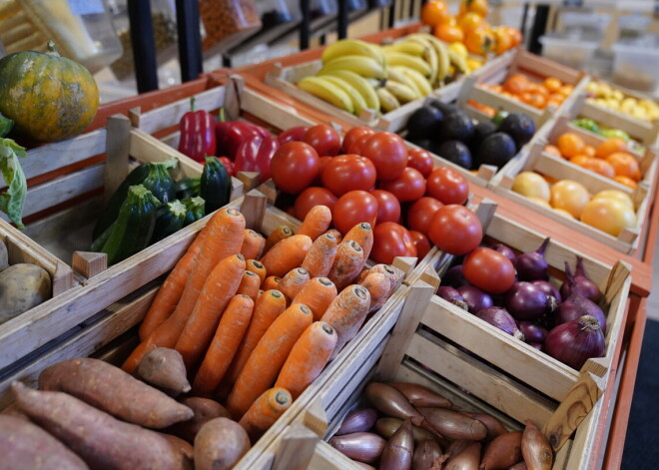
Could a parallel gripper set to 0.8 inches close around the green zucchini @ (132, 225)? (yes/no) no
Which of the sweet potato @ (113, 391) and the orange carrot @ (171, 289) is at the front, depth-wise? Closer: the sweet potato
As seen in the photo, which lies farther from the camera: the red bell pepper @ (197, 134) or the green zucchini @ (132, 225)? The red bell pepper is further.
